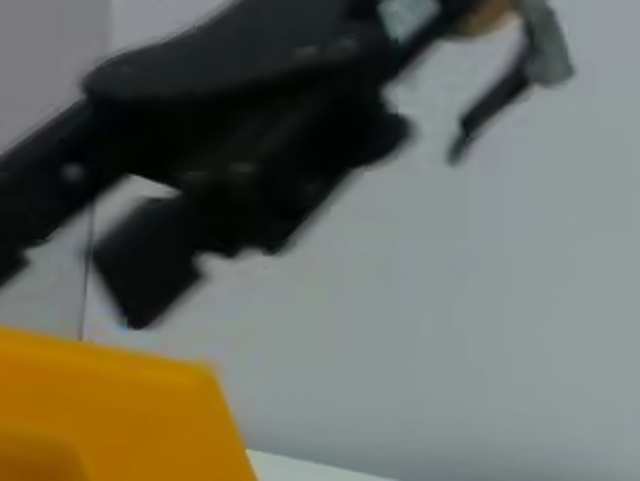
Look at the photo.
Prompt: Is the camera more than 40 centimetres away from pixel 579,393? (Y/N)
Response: Y

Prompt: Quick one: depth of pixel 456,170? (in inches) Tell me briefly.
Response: Pixel 456,170 has a depth from the camera of 33.0 inches.

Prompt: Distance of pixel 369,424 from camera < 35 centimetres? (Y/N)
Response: N

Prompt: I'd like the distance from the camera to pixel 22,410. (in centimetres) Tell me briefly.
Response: Pixel 22,410 lies at roughly 54.2 centimetres from the camera.

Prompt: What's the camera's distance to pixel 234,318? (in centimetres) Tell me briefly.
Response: The camera sees pixel 234,318 at a depth of 87.1 centimetres.

